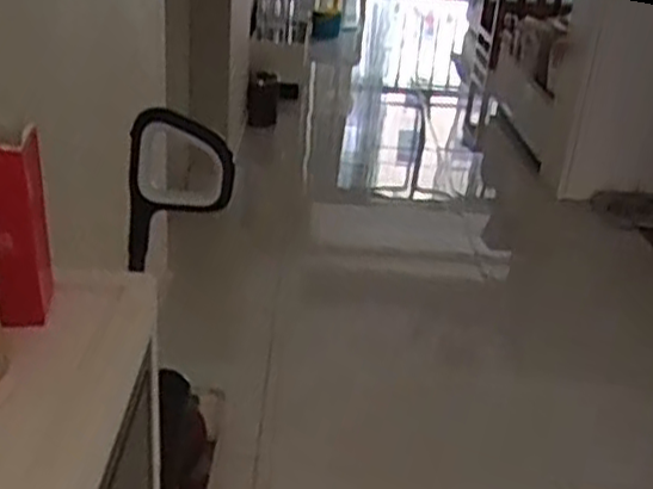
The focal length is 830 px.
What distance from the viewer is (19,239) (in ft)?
2.181

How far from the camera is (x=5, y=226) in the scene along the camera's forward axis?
65.6 cm

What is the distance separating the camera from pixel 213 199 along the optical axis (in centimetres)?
125.6

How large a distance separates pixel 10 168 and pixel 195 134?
0.617 metres

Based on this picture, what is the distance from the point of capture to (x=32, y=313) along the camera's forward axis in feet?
2.291

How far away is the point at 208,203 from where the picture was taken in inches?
49.32

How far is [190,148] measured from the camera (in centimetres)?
122.3

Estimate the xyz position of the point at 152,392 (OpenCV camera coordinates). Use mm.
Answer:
(-169, 144, 794)

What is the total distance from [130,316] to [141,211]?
0.547 metres

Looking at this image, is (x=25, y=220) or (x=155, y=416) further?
(x=155, y=416)

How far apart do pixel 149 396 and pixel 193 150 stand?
518 mm

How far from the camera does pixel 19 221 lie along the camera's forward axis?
2.155ft

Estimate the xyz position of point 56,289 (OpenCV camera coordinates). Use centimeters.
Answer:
(-24.8, 4.1, 74.7)

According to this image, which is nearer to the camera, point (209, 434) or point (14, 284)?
point (14, 284)

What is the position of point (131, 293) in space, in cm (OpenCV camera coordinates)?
(-17.7, 4.5, 74.3)

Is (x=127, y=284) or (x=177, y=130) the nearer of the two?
(x=127, y=284)

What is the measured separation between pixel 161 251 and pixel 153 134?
1.615 meters

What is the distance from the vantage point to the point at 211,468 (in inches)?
88.78

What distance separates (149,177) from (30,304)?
21.80 inches

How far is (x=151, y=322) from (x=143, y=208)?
1.718 feet

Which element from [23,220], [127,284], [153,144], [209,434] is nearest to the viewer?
[23,220]

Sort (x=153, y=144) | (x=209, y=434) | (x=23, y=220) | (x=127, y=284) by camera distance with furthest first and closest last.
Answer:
(x=209, y=434) > (x=153, y=144) > (x=127, y=284) > (x=23, y=220)

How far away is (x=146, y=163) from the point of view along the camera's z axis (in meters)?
1.220
